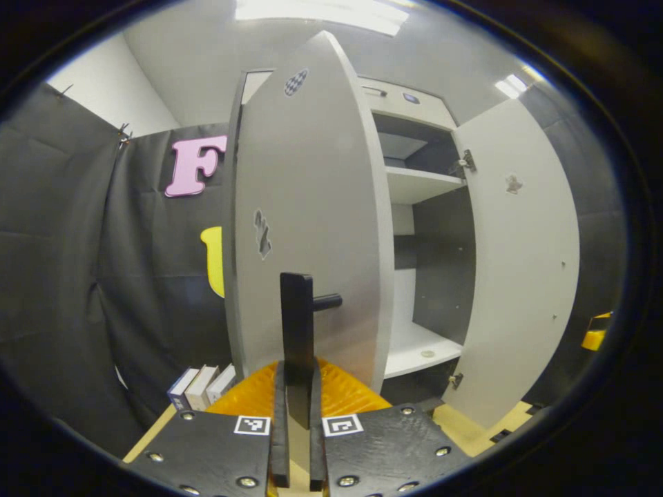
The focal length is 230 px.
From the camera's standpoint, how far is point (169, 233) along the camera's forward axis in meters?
0.761

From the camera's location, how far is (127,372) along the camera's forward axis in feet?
1.868

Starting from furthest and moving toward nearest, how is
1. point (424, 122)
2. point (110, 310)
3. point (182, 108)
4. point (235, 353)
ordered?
point (182, 108), point (110, 310), point (424, 122), point (235, 353)

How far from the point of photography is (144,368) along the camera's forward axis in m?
0.634

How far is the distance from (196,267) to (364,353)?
891 millimetres

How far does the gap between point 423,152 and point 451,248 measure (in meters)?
0.348

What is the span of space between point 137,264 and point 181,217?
32.5 cm

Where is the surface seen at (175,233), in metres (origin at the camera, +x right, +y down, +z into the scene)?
(-0.662, -0.076, 0.770)

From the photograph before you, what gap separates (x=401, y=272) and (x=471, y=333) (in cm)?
35.6

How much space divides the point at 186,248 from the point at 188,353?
1.834 ft

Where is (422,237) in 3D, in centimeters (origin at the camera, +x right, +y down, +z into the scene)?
(31.2, -4.1, 70.9)

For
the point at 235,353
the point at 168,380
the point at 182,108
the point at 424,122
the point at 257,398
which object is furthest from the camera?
the point at 182,108

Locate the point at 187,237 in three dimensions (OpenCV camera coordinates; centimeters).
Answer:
(-60.2, -5.4, 78.8)

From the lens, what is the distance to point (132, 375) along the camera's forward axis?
1.906ft

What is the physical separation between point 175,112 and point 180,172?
2.028 m

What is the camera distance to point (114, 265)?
63.0cm

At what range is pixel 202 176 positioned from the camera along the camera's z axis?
0.835 meters

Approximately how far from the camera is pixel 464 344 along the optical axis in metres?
0.464

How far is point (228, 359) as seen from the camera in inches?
31.56

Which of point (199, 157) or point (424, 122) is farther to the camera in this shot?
point (199, 157)

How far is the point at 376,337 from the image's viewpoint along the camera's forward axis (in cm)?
10.7

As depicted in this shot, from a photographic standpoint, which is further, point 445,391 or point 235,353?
point 445,391
